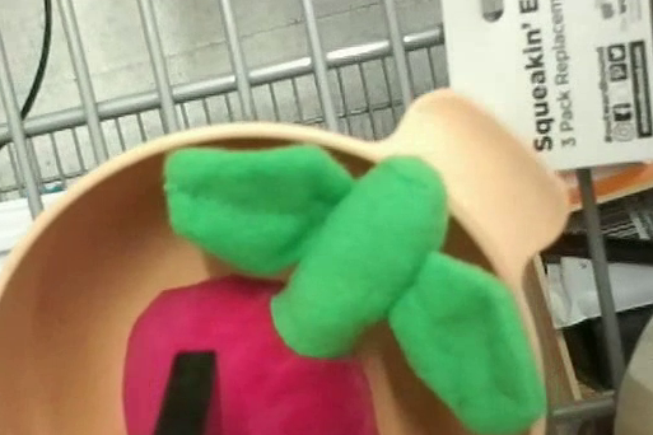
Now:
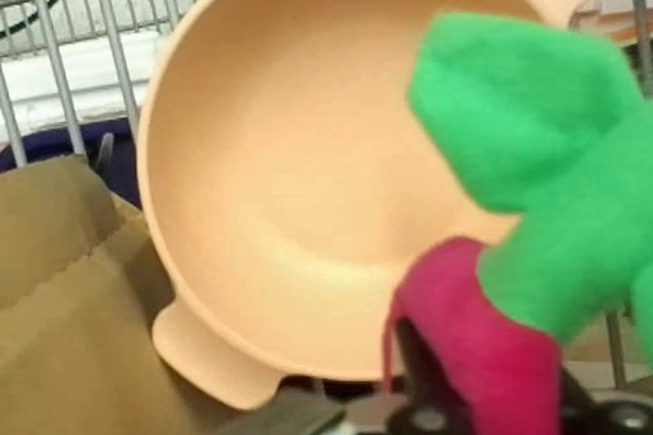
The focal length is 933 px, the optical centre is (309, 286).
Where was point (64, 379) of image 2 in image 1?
out of view
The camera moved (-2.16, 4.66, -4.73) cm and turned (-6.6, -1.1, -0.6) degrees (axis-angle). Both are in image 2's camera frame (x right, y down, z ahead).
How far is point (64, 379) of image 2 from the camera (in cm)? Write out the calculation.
Match in image 1: out of view, so can't triangulate
Depth ≈ 21.2 cm
